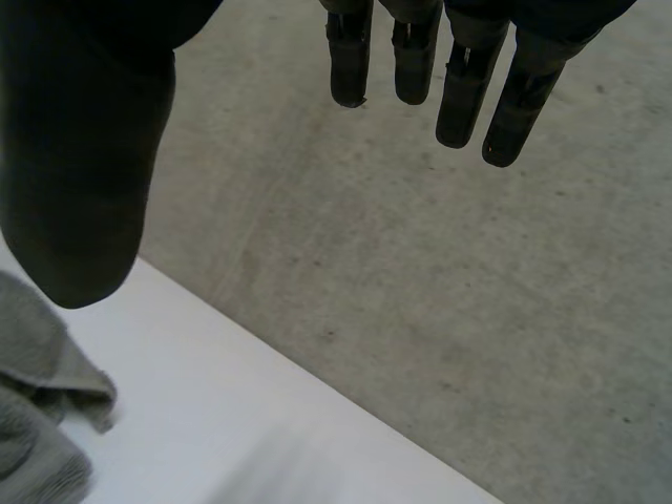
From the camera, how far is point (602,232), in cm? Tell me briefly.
The range from the camera to point (602,232) is 58.7 centimeters.
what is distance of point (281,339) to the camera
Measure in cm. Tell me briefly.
The camera sees point (281,339) at a depth of 71.6 centimeters.
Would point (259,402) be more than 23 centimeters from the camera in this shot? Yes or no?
yes
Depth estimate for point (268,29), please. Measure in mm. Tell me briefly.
Along the camera's viewing axis, point (268,29) is 691 millimeters out.
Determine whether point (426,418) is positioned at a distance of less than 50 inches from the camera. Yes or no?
yes
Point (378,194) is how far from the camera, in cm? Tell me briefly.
Measured from the camera, point (378,194) is 66.2 centimeters away.
